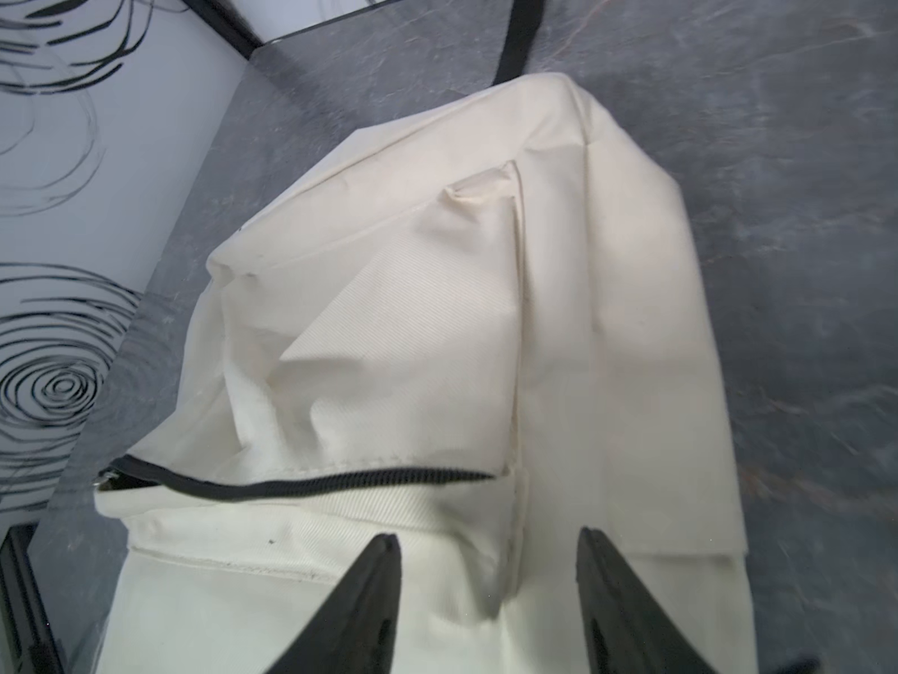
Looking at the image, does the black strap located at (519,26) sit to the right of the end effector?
yes
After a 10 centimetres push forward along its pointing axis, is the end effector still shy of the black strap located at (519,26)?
yes
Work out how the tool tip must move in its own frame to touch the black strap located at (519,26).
2.2 centimetres right, 15.9 centimetres up, 30.7 centimetres forward
